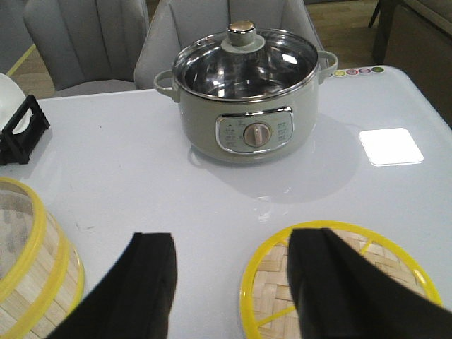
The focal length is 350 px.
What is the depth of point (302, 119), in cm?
54.6
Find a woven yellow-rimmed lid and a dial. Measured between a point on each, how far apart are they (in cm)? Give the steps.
Woven yellow-rimmed lid: pixel (269, 314), depth ≈ 38.5 cm
Dial: pixel (256, 134), depth ≈ 51.5 cm
Gap across the image ≈ 20.8 cm
Depth gap = 51.5 − 38.5 = 13.0 cm
Straight-line distance = √(gap across the image² + depth gap²) = √(20.8² + 13.0²) = 24.5 cm
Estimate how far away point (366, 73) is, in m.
0.780
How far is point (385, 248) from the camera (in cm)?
43.7
